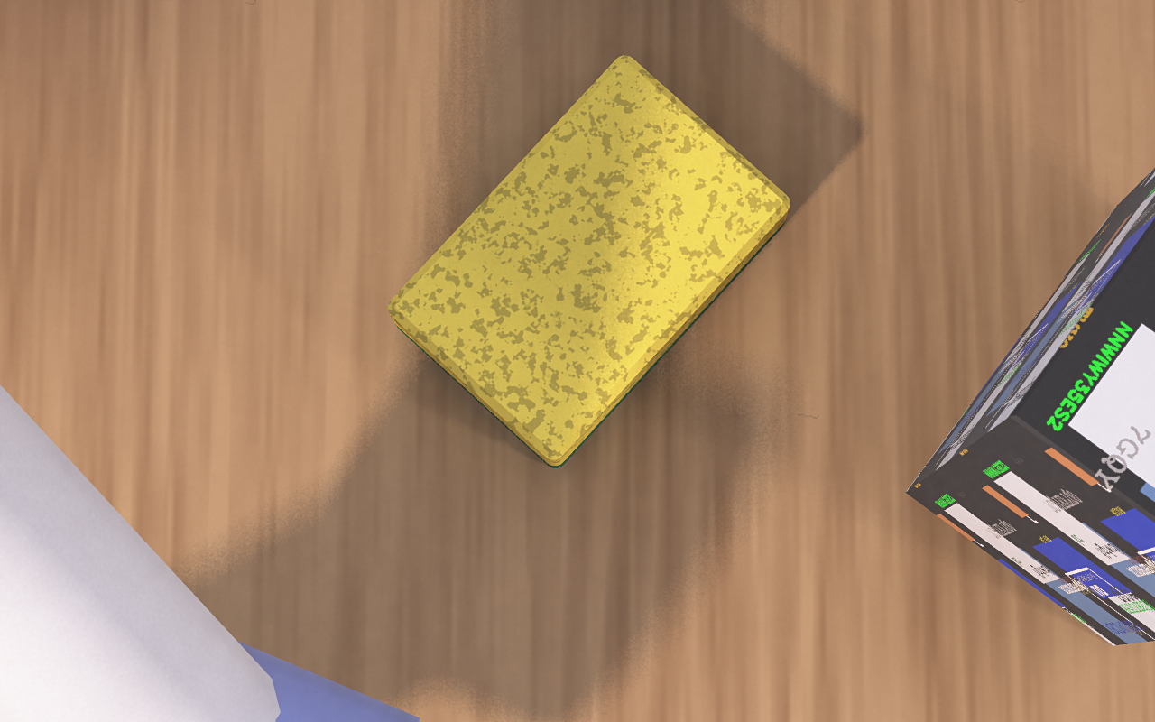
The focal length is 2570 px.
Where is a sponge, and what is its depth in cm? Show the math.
Position in the image: (589, 261)
Edge pixels: (468, 392), (711, 128)
Size in the image = sqrt((711 - 468)^2 + (392 - 128)^2) = 359 px
Real size: about 8.8 cm
Depth = focal length * real size / size in the image = 2570 * 8.8 / 359 = 63.0 cm
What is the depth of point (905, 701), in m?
0.634
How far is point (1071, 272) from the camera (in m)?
0.628
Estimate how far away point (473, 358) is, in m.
0.621
